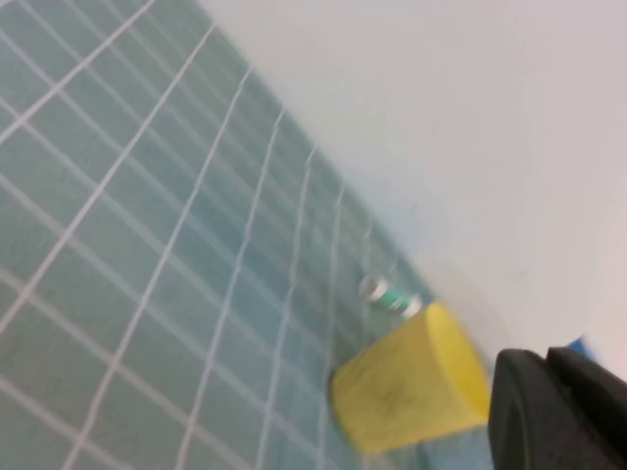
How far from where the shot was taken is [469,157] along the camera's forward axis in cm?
61.8

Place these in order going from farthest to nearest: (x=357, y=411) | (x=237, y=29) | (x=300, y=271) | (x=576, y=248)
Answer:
(x=576, y=248) → (x=237, y=29) → (x=300, y=271) → (x=357, y=411)

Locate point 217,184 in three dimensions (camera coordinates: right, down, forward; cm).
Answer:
(-6.8, -3.9, 41.1)

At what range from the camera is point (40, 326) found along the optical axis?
239mm

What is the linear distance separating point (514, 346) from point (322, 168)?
0.37 m

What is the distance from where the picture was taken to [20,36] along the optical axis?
0.32 meters

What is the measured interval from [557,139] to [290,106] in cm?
26.8

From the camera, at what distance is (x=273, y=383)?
35.1cm

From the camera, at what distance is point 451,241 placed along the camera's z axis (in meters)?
0.68

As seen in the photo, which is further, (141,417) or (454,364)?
(454,364)

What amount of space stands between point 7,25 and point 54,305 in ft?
0.54

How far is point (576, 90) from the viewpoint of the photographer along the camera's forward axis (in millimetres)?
566

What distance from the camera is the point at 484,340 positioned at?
766mm

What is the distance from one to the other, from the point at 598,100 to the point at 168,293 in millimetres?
459

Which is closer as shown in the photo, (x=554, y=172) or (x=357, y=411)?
(x=357, y=411)

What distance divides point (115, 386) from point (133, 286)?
0.183ft

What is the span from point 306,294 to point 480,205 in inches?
11.54

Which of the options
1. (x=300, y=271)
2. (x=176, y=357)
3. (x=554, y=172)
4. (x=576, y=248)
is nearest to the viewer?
(x=176, y=357)

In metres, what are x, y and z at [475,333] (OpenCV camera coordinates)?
(0.204, 0.117, 0.760)

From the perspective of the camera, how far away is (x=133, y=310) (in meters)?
0.28

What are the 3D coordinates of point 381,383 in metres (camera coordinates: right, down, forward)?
(0.041, 0.088, 0.371)

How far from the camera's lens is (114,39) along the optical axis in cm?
39.6

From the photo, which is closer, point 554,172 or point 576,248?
point 554,172
